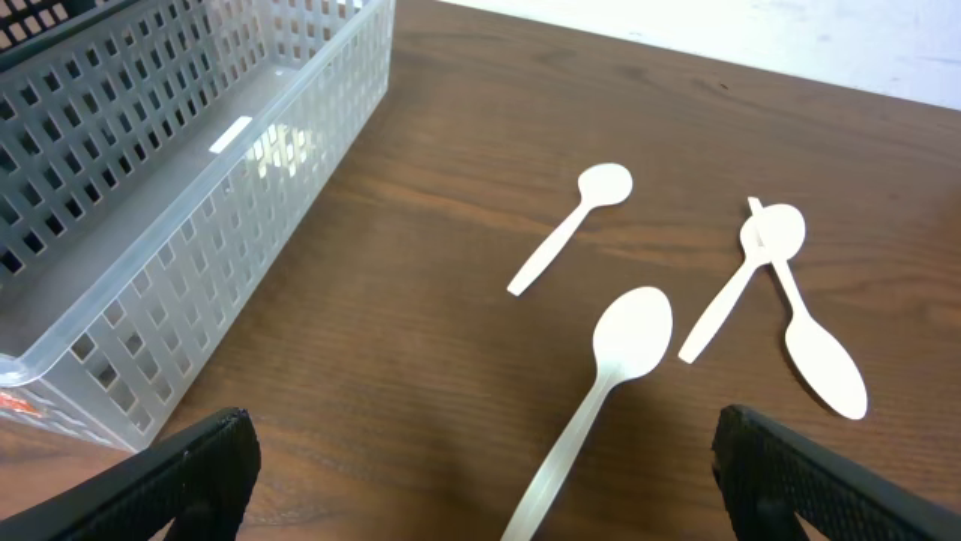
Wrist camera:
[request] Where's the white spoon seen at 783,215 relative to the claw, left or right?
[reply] right
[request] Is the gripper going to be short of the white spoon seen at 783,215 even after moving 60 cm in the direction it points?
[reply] no
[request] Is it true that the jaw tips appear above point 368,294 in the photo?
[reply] no
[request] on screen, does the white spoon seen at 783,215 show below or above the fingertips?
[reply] above
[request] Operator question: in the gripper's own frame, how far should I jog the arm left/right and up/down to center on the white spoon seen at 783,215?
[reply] 22.5 cm right, 4.2 cm down
